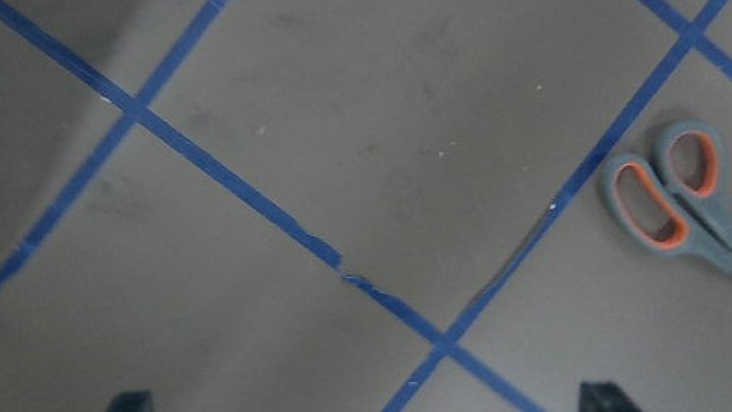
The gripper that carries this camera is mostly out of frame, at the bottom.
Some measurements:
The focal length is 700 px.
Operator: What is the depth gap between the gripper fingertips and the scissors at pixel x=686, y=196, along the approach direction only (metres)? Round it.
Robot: 0.27 metres
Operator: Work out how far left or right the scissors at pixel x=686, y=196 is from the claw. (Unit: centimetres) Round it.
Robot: Right: 21 centimetres
